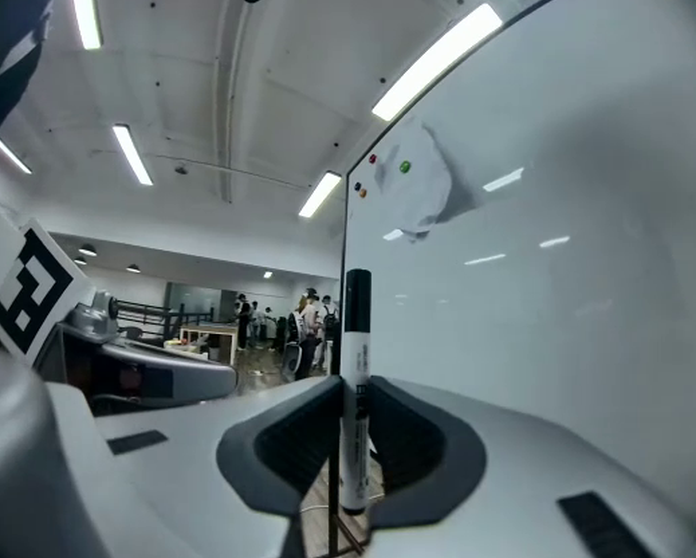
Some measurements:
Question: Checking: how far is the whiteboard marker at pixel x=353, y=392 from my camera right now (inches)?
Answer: 4 in.

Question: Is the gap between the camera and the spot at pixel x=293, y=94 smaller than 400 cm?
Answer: Yes.

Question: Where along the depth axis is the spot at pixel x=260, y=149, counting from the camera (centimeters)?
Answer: 247 cm.

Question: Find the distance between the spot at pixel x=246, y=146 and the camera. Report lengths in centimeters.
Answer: 240 cm.

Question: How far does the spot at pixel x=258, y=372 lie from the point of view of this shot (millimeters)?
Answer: 3526 mm.

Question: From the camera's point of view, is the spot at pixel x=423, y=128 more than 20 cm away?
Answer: Yes.

